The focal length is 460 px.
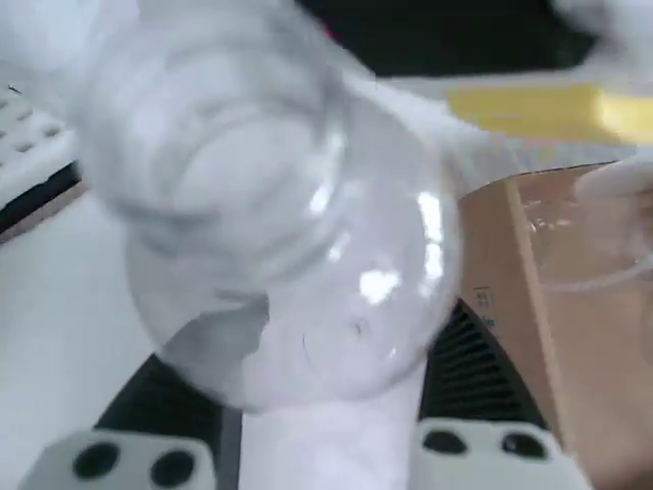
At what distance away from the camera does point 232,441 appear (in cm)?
8.9

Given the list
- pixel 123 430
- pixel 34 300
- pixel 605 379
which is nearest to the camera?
pixel 123 430

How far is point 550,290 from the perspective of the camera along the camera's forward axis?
219mm

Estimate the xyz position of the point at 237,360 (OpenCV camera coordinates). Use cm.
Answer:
(-2.3, 2.7, 10.7)

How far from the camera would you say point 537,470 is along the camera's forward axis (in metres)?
0.073

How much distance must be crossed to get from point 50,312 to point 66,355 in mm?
17

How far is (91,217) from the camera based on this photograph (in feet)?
0.580

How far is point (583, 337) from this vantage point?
219 mm

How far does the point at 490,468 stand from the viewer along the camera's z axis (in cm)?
7.3

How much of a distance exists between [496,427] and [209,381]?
58mm

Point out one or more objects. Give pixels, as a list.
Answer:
- clear bottle (296,235)

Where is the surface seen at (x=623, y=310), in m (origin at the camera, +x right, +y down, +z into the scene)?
(0.141, 0.032, 0.226)

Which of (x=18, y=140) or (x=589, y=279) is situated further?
(x=589, y=279)

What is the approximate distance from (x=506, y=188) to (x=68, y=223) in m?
0.165

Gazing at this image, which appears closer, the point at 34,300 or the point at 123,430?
the point at 123,430

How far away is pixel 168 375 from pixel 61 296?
0.098 m

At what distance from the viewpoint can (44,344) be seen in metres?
0.166

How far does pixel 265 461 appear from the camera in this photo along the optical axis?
0.575 ft
